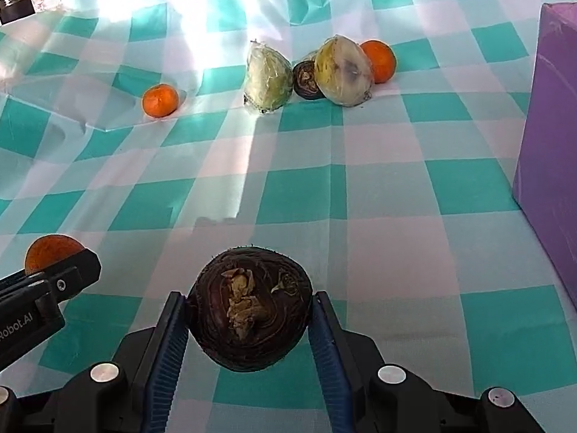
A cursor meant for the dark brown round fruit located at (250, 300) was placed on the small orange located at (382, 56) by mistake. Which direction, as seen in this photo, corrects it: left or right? Left.
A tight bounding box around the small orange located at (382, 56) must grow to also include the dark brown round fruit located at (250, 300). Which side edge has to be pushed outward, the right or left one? Left.
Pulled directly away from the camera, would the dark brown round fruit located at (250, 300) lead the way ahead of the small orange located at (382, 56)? No.
